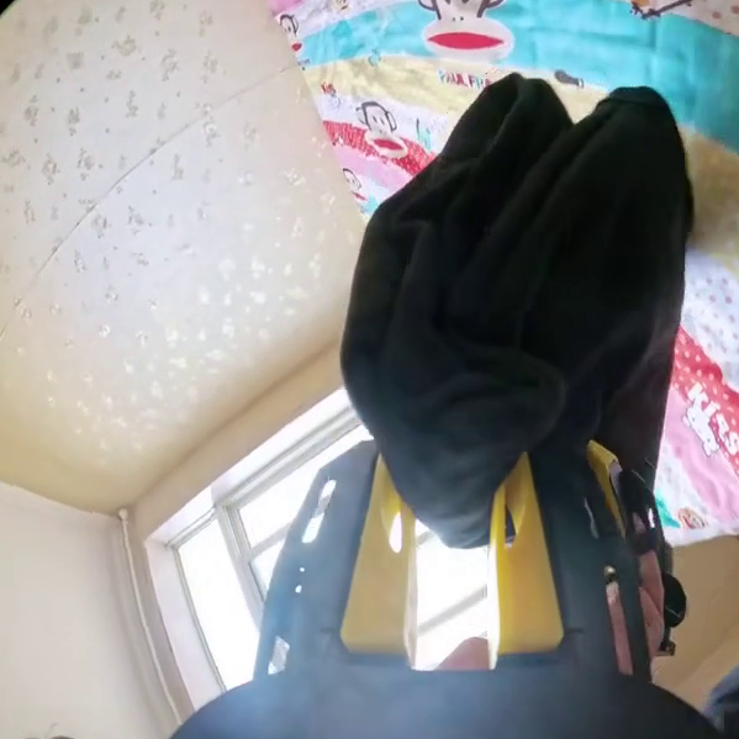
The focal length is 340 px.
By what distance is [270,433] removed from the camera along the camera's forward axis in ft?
7.051

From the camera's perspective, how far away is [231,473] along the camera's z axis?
2.183 meters

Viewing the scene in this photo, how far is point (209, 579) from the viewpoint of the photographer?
207.4 cm

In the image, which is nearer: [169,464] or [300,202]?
[300,202]

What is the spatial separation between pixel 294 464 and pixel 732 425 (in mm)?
2310

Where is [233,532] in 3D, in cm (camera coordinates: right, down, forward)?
(-98.1, 105.4, 213.1)

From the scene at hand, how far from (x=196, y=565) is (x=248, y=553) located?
56.7 cm

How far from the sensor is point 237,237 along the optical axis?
157.6cm

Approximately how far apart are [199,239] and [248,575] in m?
1.916

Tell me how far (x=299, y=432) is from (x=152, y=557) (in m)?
1.541

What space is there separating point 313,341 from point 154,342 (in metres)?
0.936

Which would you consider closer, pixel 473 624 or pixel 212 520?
pixel 473 624

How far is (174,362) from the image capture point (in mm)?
1855

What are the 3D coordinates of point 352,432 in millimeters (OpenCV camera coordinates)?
(-117, 396, 2192)

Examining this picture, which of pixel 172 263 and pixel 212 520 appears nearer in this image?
pixel 172 263

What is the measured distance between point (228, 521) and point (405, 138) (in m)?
2.384

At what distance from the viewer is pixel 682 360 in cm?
36.1

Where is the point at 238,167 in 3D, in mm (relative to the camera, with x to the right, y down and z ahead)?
(-591, -882, 1359)

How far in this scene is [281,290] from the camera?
187.2 centimetres

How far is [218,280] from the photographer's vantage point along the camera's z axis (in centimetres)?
167.6

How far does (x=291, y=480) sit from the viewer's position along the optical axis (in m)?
2.257
